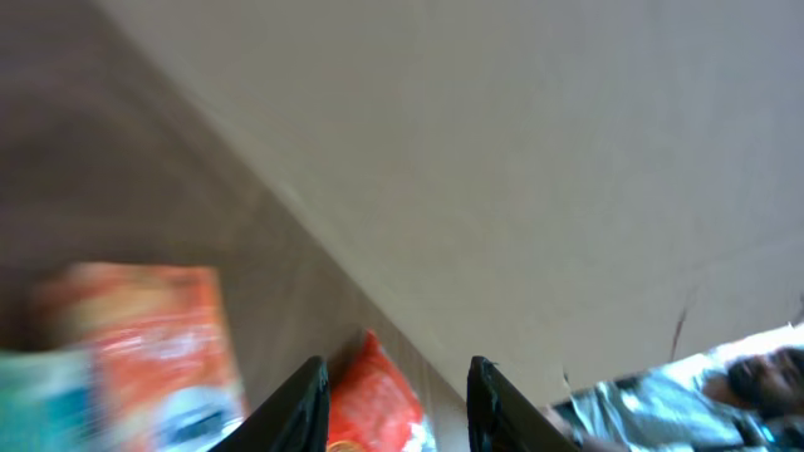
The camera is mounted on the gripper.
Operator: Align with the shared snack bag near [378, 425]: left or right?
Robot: Left.
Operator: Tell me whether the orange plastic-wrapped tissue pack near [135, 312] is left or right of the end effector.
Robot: Left.
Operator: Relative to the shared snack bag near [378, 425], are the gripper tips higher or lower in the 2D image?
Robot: Higher.
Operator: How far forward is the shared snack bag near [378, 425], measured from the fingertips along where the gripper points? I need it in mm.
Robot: 91 millimeters.
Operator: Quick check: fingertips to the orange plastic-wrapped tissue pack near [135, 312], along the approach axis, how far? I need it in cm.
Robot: 4.3 centimeters.
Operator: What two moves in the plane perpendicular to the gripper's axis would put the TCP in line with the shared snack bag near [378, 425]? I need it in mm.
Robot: 12 millimeters to the left and 128 millimeters down.
